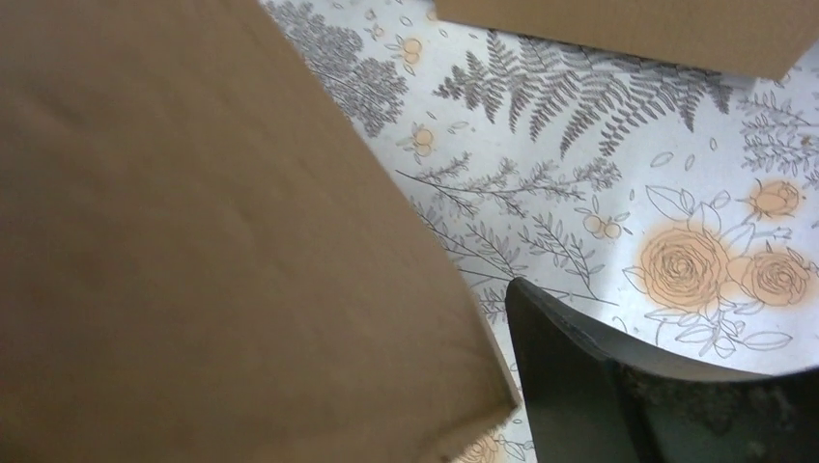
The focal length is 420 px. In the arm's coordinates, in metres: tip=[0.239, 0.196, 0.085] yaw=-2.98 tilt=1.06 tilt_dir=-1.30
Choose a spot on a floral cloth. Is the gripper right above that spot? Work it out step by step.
Floral cloth: at (607, 176)
Spot straight below the gripper: (442, 294)
Gap right in the picture ≈ 0.090 m
Gap up in the picture ≈ 0.061 m
Picture right, in the arm's axes = (cos(yaw), sin(yaw)) = (cos(-2.98), sin(-2.98)) = (-0.987, -0.161)
Picture up, in the arm's axes = (-sin(yaw), cos(yaw)) = (0.161, -0.987)
Move = gap right * picture right + gap up * picture up = 0.090 * (-0.987, -0.161) + 0.061 * (0.161, -0.987) = (-0.079, -0.075) m
Target = tip + move = (0.239, 0.196) + (-0.079, -0.075) = (0.160, 0.121) m
Distance to move = sqrt((-0.079)^2 + (-0.075)^2) = 0.109 m
Lined up (within 0.02 m)? 0.109 >= 0.02, so no
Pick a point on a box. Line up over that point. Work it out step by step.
Box: at (746, 38)
Spot straight below the gripper: (442, 294)
Gap right in the picture ≈ 0.139 m
Gap up in the picture ≈ 0.105 m
Picture right, in the arm's axes = (cos(yaw), sin(yaw)) = (cos(-2.98), sin(-2.98)) = (-0.987, -0.161)
Picture up, in the arm's axes = (-sin(yaw), cos(yaw)) = (0.161, -0.987)
Move = gap right * picture right + gap up * picture up = 0.139 * (-0.987, -0.161) + 0.105 * (0.161, -0.987) = (-0.120, -0.126) m
Target = tip + move = (0.239, 0.196) + (-0.120, -0.126) = (0.119, 0.070) m
Distance to move = sqrt((-0.120)^2 + (-0.126)^2) = 0.174 m
Already lined up (within 0.02 m)? 0.174 >= 0.02, so no
